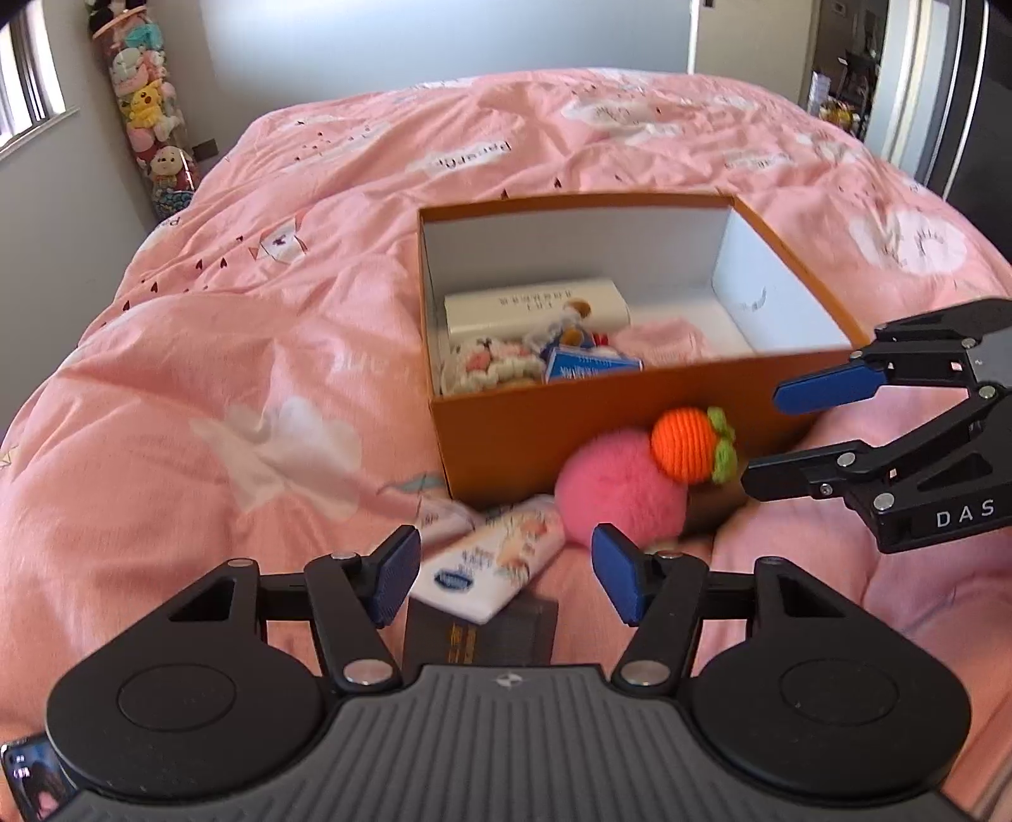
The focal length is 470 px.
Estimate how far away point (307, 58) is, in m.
1.444
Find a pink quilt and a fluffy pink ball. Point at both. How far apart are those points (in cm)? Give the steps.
Pink quilt: pixel (240, 406), depth ≈ 32.4 cm
Fluffy pink ball: pixel (613, 480), depth ≈ 24.8 cm
Difference across the image ≈ 26.7 cm
Depth difference = 32.4 − 24.8 = 7.6 cm
Distance = √(difference across the image² + depth difference²) = √(26.7² + 7.6²) = 27.8 cm
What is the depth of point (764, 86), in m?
1.713
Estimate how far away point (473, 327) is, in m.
0.382
